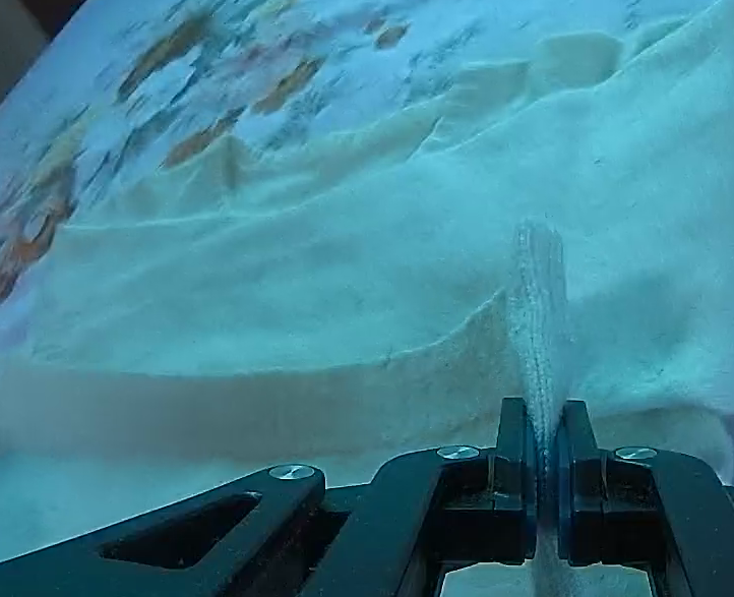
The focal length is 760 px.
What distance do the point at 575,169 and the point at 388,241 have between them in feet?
0.257

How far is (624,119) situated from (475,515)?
200 millimetres

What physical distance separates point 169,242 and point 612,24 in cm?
25.0

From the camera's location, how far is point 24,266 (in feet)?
1.810

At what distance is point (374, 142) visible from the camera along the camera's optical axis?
1.173 ft

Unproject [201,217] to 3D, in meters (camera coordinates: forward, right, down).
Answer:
(0.398, -0.089, -0.041)

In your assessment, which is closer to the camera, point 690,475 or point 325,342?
point 690,475

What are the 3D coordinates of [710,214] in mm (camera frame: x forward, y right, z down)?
(207, 101, -24)

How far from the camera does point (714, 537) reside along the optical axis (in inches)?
2.73

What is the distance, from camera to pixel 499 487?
0.097 m

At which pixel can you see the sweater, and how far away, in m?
(440, 226), 0.283 m

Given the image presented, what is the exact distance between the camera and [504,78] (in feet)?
1.051

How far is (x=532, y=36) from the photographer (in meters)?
0.341

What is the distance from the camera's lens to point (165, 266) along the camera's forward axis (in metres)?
0.380

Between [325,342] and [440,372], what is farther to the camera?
[325,342]

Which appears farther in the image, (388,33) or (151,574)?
(388,33)

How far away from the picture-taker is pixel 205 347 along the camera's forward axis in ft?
1.055

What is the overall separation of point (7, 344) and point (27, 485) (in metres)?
0.170
